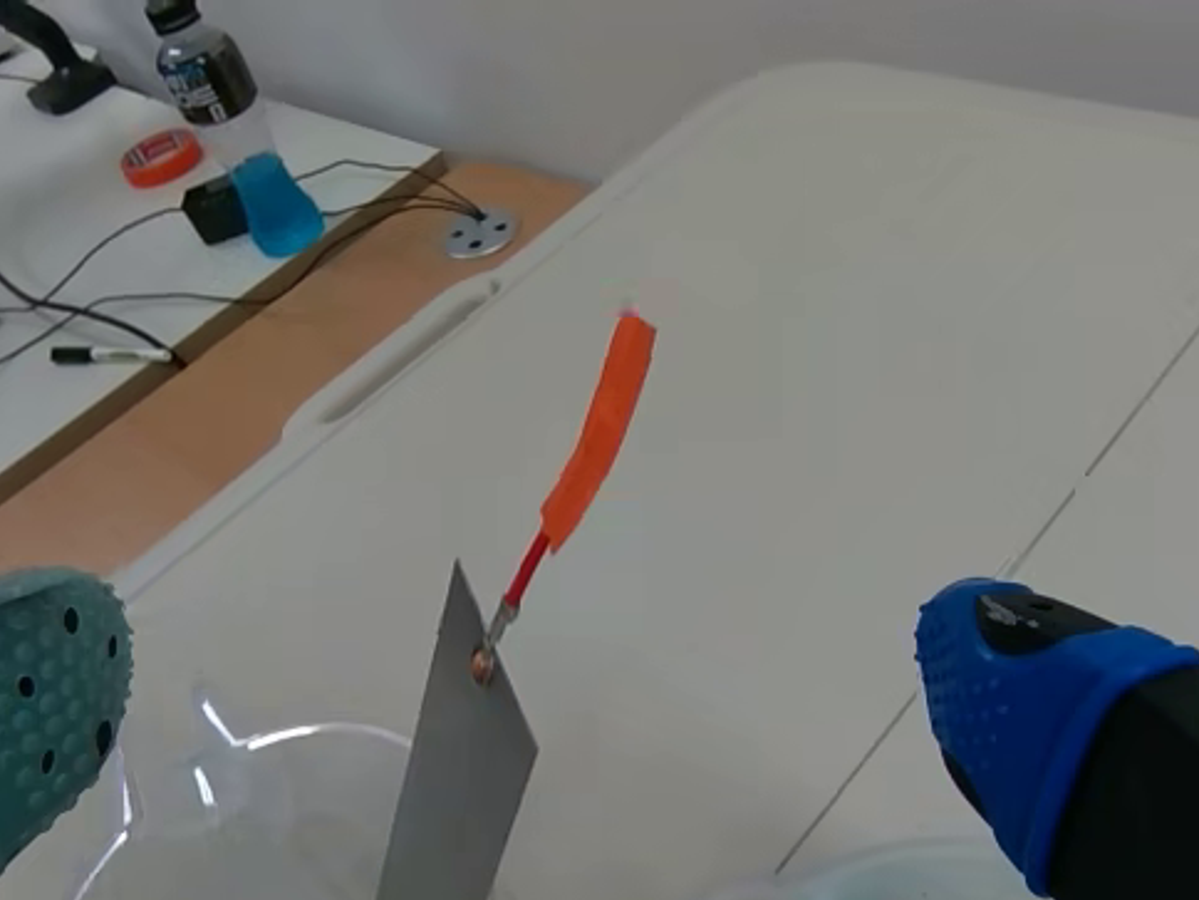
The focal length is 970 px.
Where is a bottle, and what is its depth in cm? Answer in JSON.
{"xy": [206, 73], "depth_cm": 77.5}
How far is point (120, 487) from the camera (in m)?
0.762
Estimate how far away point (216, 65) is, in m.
0.774
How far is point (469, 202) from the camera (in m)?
0.901
